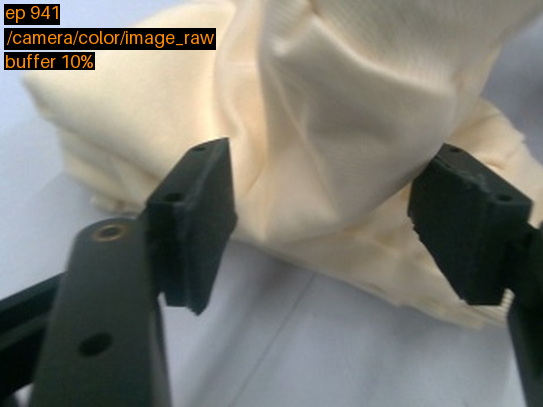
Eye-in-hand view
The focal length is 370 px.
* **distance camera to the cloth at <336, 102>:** 80 mm
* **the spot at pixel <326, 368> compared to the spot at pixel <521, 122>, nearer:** The spot at pixel <326, 368>
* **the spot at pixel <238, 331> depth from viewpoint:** 145 mm
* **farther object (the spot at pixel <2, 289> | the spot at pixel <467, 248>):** The spot at pixel <2, 289>
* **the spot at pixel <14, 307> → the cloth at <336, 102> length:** 75 mm
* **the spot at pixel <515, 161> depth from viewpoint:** 152 mm
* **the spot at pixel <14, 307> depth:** 72 mm
